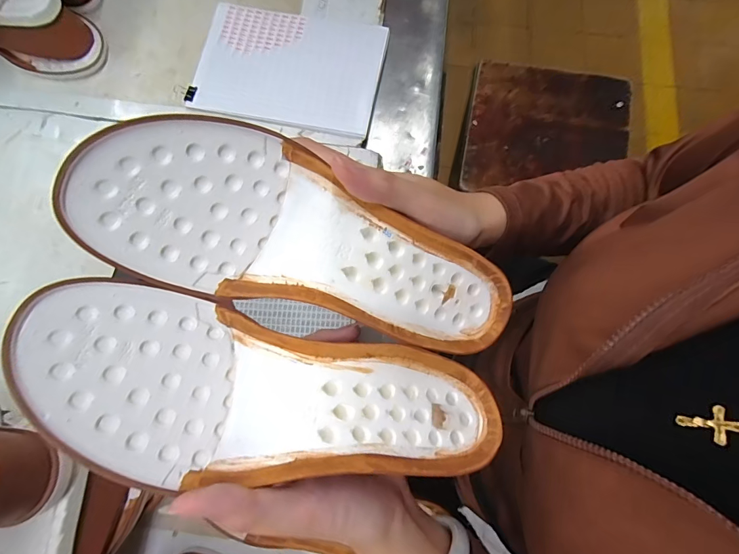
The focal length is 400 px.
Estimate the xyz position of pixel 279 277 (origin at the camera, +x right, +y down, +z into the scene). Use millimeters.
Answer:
(-50, 1, 224)

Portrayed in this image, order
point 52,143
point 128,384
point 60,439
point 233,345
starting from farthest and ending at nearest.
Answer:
point 52,143 → point 233,345 → point 128,384 → point 60,439

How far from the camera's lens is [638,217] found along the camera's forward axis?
24.4 cm

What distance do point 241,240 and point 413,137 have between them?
32.0 cm

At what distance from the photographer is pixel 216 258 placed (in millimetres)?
214

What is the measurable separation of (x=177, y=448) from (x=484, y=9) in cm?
172.0

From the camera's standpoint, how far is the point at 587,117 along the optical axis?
0.741 m

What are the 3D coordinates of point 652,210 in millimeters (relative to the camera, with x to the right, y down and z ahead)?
(168, -40, 237)

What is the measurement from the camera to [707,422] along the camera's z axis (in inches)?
6.72

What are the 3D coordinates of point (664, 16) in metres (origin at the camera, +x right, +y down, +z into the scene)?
(1.052, -0.930, 1.424)

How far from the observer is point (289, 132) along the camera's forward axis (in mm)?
458

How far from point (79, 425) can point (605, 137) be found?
2.791 feet

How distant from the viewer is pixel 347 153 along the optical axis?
1.459 ft

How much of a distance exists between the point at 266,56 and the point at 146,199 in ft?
1.208

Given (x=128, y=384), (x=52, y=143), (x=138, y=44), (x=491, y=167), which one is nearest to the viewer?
(x=128, y=384)

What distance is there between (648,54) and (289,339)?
1.738 metres

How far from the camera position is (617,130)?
72.9cm

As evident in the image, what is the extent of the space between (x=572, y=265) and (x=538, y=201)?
5.9 centimetres

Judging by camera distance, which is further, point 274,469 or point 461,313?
point 461,313

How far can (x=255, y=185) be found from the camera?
8.42 inches

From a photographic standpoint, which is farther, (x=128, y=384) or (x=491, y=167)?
(x=491, y=167)

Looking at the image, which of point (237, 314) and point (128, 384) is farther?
point (237, 314)

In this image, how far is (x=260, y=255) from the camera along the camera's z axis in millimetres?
223
